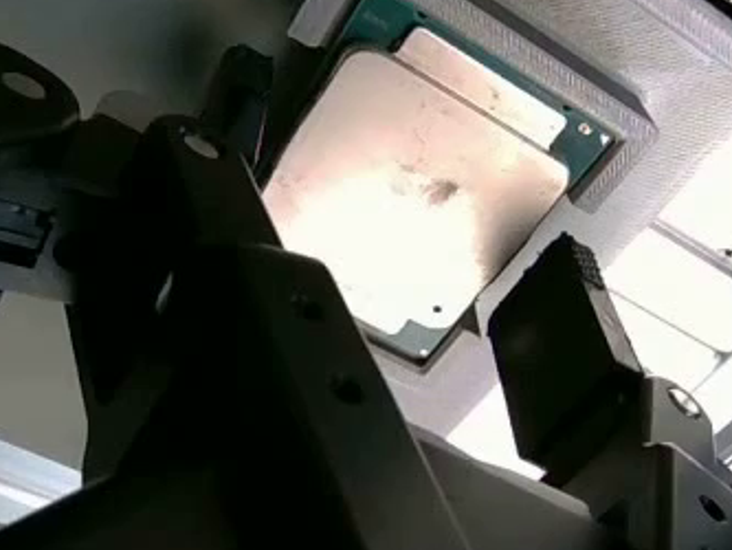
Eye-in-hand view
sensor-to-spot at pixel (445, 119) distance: 5.3 inches
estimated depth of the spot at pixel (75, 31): 5.6 inches
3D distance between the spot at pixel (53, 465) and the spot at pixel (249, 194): 4.9 inches
